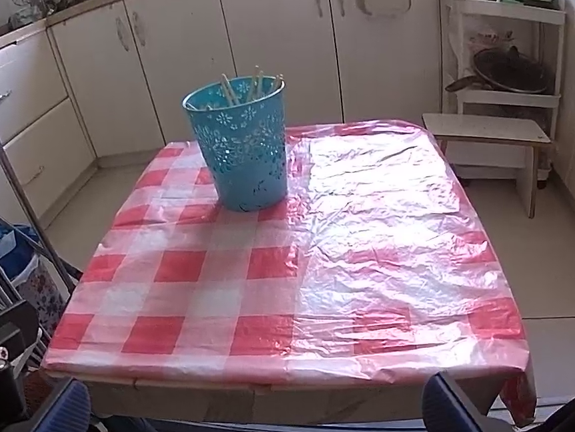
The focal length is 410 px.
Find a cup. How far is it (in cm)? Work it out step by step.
Position in the image: (241, 147)
Edges: (198, 144), (284, 141)
Span in the image = √((284 − 198)² + (144 − 141)²) = 86 px
True span ≈ 11.2 cm
Depth = focal length × true span / span in the image = 410 × 11.2 / 86 = 53.4 cm
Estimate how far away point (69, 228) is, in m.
1.483
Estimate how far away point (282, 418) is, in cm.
38.7
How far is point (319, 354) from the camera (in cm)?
35.9
